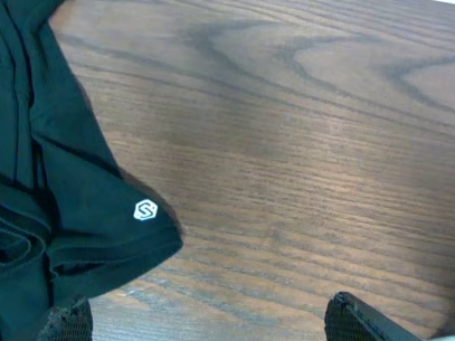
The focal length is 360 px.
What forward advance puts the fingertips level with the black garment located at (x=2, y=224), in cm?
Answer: 14.4 cm.
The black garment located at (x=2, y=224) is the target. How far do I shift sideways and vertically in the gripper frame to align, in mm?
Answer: 146 mm to the left, 65 mm down.
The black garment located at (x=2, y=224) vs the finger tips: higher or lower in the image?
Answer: Higher.
